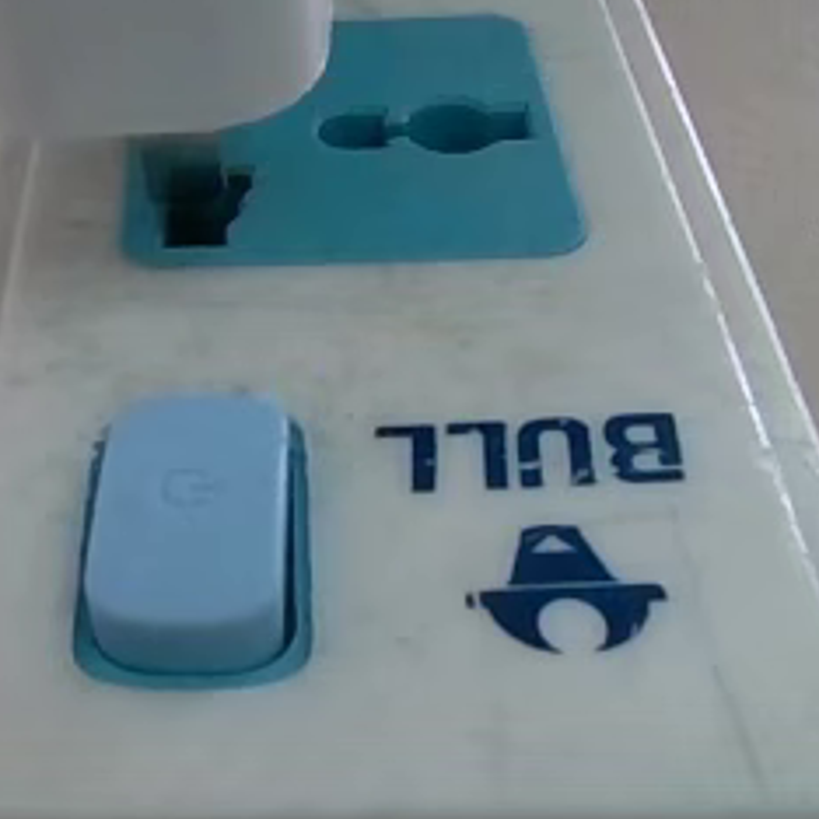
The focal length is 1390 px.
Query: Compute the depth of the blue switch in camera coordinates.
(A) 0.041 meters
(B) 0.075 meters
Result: B
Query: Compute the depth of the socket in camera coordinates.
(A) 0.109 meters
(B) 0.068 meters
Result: A
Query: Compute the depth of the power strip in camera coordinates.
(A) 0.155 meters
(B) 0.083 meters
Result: B
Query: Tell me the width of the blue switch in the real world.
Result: 0.011 meters
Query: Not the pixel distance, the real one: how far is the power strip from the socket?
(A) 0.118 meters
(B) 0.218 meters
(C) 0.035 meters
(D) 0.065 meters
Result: C
